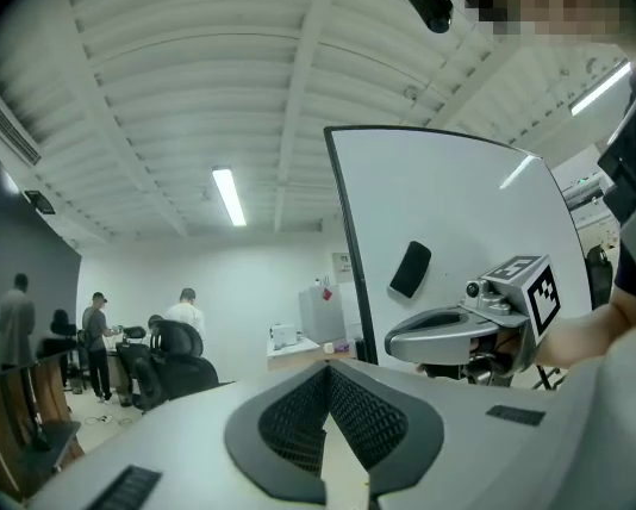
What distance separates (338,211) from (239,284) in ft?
7.521

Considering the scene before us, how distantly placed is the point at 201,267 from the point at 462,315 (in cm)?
356.7

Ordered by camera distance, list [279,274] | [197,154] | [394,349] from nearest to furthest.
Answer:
[394,349] → [197,154] → [279,274]

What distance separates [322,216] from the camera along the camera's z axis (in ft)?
11.726

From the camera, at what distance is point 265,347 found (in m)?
2.770

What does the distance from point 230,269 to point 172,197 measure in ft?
4.985

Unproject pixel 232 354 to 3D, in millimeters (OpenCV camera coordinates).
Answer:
(-1441, 1634, 2606)

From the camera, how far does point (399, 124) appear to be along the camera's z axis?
1.666 meters

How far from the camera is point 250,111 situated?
1.400 m

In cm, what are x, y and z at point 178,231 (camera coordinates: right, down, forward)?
(-247.8, -44.1, 277.5)

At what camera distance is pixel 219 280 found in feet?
9.662

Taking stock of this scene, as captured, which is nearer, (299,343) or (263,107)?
(263,107)

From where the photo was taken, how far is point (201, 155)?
175.1cm

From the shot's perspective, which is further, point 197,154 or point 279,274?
point 279,274

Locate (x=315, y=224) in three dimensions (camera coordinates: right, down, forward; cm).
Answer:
(-6.5, -64.2, 377.1)

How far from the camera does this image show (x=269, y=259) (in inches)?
129.42

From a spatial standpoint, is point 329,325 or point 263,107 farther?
point 329,325

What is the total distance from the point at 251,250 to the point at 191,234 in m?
1.241

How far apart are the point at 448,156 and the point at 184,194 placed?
3.062 metres

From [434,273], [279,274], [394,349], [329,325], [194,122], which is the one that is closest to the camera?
[394,349]

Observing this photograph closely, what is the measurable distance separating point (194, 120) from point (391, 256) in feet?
6.867

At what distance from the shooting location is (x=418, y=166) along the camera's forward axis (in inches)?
16.96

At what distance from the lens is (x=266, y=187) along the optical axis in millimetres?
2521
